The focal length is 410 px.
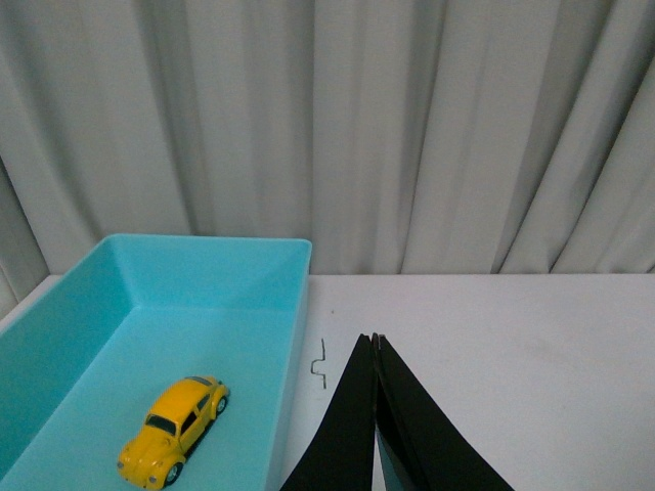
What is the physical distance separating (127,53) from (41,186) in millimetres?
212

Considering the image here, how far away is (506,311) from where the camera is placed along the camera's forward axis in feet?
1.70

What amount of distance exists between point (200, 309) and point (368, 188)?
10.18 inches

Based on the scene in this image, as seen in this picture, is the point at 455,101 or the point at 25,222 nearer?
the point at 455,101

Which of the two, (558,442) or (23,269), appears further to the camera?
(23,269)

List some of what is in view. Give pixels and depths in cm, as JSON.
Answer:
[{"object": "turquoise bin", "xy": [292, 339], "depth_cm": 32.9}]

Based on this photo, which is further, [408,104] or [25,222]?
[25,222]

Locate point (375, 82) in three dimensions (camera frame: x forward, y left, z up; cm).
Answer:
(42.7, -5.0, 17.7)

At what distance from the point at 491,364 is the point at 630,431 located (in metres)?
0.13

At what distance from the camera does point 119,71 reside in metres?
0.41

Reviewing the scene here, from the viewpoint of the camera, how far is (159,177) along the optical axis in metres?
0.48

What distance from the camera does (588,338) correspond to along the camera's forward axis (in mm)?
479

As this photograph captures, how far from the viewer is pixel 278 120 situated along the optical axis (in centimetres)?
45.0

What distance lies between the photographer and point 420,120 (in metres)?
0.46

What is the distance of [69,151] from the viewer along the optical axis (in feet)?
1.58

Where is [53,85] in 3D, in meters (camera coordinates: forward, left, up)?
(0.438, 0.296, 0.180)

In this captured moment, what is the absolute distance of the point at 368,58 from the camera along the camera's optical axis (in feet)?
1.35

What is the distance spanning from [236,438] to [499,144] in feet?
1.36
